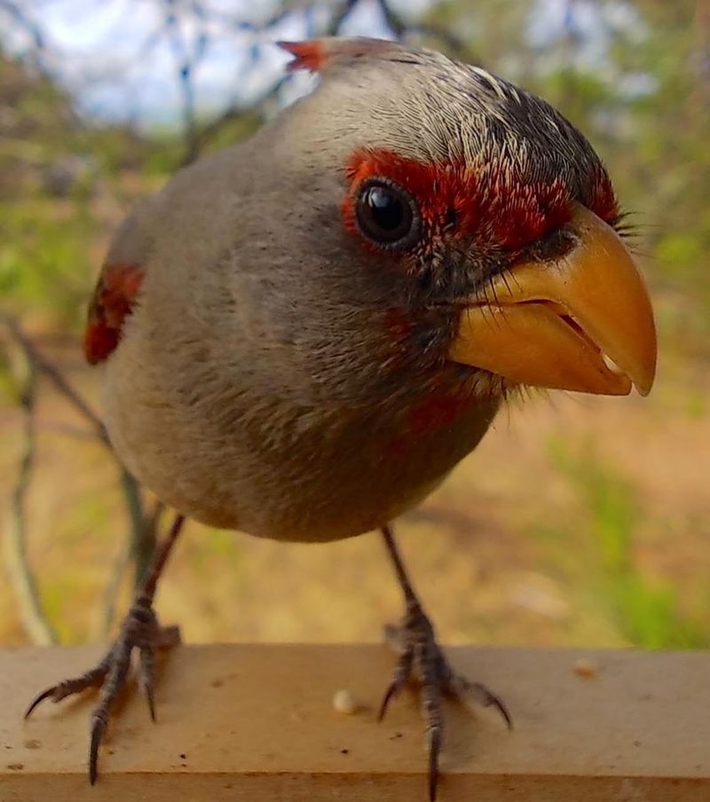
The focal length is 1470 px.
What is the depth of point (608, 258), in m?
0.163
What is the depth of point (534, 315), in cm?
16.4
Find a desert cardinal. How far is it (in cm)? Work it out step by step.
Position in the image: (358, 316)
Edge pixels: (33, 704), (544, 103)
Span in pixels = sqrt((544 - 33)^2 + (704 - 103)^2) = 789 px
True span: about 9.5 cm
Depth = focal length * true span / span in pixels = 1470 * 9.5 / 789 = 17.7 cm
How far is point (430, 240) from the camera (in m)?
0.164
